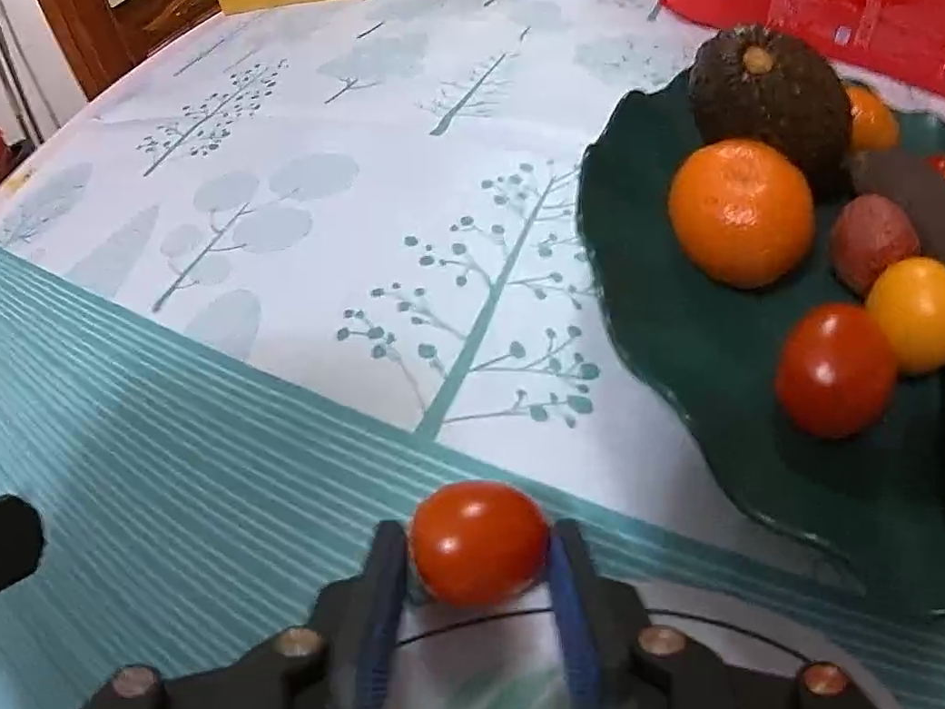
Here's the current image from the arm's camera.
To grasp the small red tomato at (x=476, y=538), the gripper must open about 29 mm.
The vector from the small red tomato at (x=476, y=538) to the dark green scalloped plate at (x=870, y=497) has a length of 100 mm.
